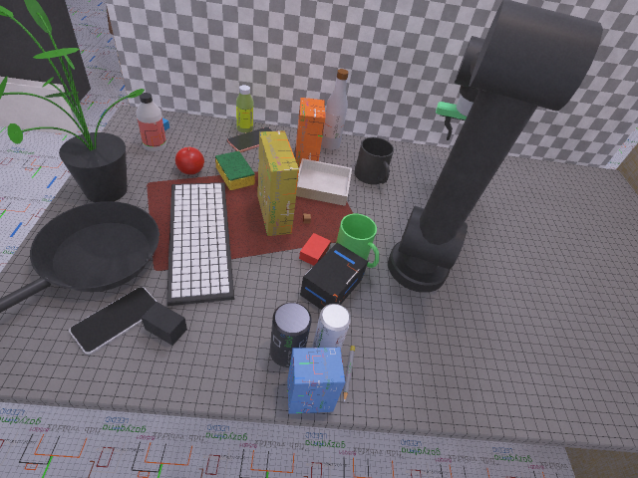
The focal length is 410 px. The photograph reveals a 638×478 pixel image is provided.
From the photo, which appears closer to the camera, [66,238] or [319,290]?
[319,290]

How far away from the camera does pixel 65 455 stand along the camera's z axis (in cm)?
127.1

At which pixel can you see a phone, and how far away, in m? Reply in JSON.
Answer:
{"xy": [112, 321], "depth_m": 0.768}

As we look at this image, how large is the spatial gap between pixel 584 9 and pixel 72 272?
1.422m

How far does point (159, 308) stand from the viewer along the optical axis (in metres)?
0.759

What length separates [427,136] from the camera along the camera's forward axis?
4.621ft

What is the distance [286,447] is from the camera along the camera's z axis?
1.367 m

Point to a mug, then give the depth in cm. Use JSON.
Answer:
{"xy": [360, 231], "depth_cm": 95.3}

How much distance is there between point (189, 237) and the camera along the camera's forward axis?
0.918 metres

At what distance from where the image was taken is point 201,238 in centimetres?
92.0

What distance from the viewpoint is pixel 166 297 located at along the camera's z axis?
82.7cm

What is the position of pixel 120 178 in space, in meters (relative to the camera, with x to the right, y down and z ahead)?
(-0.461, -0.140, 0.953)

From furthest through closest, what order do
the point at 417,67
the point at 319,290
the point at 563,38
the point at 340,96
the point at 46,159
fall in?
the point at 46,159
the point at 417,67
the point at 340,96
the point at 319,290
the point at 563,38

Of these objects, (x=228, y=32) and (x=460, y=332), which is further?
(x=228, y=32)

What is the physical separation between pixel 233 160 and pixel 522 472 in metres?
1.407

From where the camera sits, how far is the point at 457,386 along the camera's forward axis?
77.7 centimetres

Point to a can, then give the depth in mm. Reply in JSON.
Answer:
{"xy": [332, 327], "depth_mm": 676}

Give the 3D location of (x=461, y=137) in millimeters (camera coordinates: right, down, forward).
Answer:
(220, -157, 636)

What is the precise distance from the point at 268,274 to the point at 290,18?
0.737 m

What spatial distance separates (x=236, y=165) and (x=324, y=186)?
239mm
